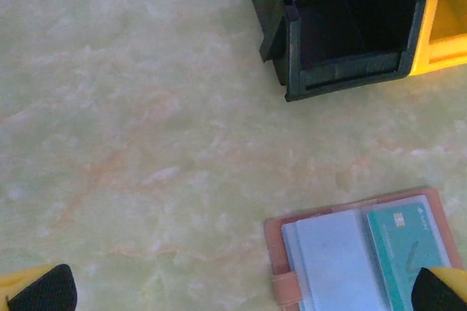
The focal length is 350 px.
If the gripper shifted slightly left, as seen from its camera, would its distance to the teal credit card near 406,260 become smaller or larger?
larger

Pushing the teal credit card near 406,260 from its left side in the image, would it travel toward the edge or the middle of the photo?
the edge

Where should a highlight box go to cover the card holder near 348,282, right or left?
right

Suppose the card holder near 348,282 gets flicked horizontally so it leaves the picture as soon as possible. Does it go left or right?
right

